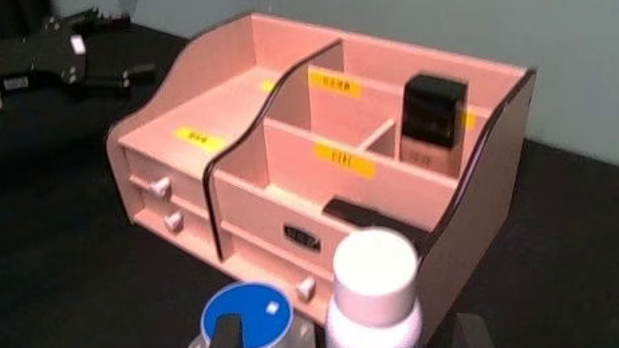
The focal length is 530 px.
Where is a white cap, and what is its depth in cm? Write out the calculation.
Position in the image: (374, 258)
Edge pixels: (375, 228), (375, 325)
Apparent size = 325 - 228 = 97 px
True size: about 4.1 cm
Distance from the camera = focal length * true size / apparent size = 530 * 4.1 / 97 = 22.4 cm
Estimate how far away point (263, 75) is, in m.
0.519
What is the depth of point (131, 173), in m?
0.447
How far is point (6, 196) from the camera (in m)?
0.511
